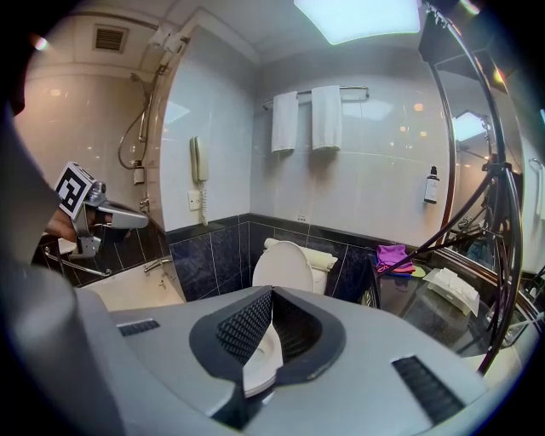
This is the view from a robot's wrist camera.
distance from camera to the spot at pixel 192,129: 47.1 centimetres
estimated 3D distance, the spot at pixel 335,142 to the spot at pixel 192,129: 66.2 centimetres
nearer the camera, the spot at pixel 335,142 or the spot at pixel 345,272: the spot at pixel 335,142
camera-to-spot at pixel 271,194 distance: 82.4 centimetres
